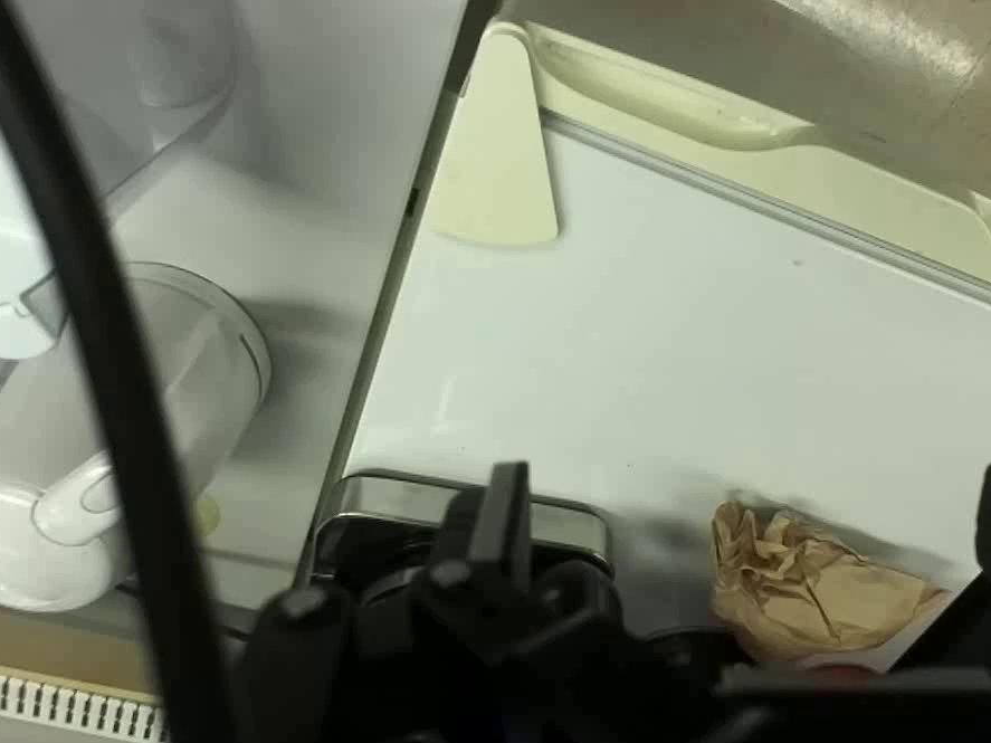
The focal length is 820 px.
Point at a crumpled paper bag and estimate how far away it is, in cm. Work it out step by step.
Location: (823, 592)
Endpoints: (711, 547), (887, 642)
Span in pixels = √((887 - 711)² + (642 - 547)²) = 200 px
Physical span ≈ 13.6 cm
Distance = focal length · physical span / span in pixels = 820 · 13.6 / 200 = 55.8 cm
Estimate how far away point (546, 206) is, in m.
0.45
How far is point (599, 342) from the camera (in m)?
0.52
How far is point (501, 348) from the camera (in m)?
0.52
